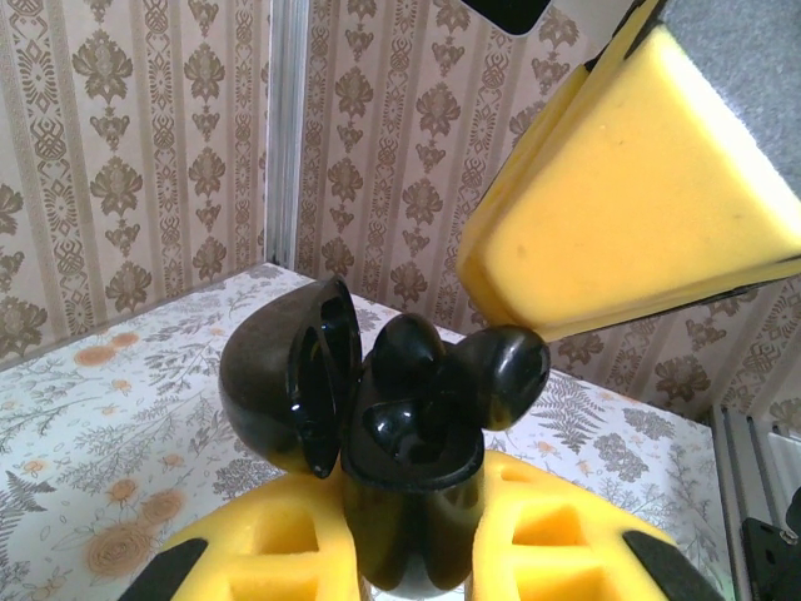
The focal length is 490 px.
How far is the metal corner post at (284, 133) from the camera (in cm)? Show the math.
Real size ≈ 5.7 cm
Opposite edges: (266, 133), (301, 134)
Size in the image = √((301 - 266)² + (134 - 133)²) = 35 px
Distance = focal length × real size / size in the image = 490 × 5.7 / 35 = 79.8 cm
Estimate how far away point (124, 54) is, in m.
0.550
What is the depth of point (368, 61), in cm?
70.9
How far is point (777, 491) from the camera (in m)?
0.517
